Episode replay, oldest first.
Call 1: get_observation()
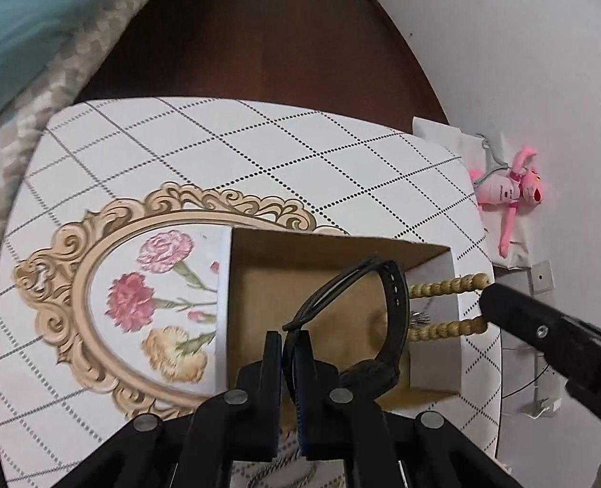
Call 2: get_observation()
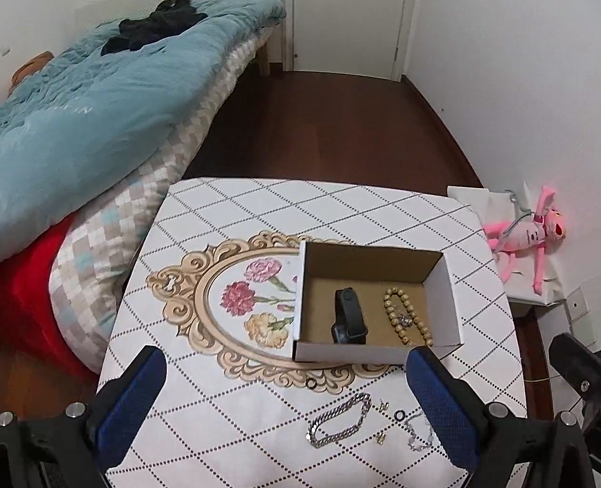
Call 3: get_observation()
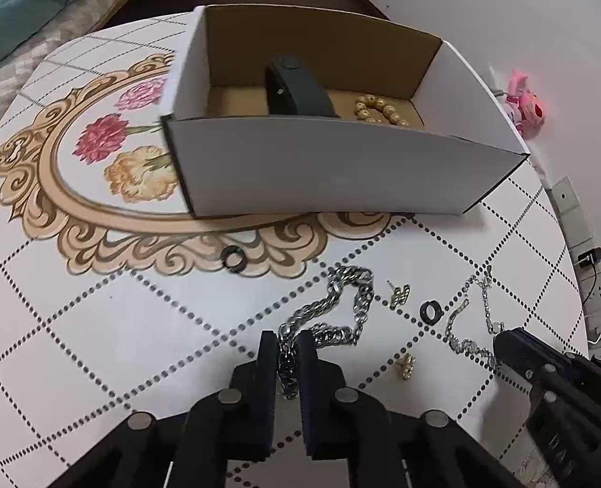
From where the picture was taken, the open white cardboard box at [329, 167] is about 0.126 m away.
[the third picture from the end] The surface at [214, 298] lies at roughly 0.226 m from the camera.
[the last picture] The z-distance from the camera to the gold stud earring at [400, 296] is 0.152 m.
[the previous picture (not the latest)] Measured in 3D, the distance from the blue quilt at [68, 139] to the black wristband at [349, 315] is 0.491 m.
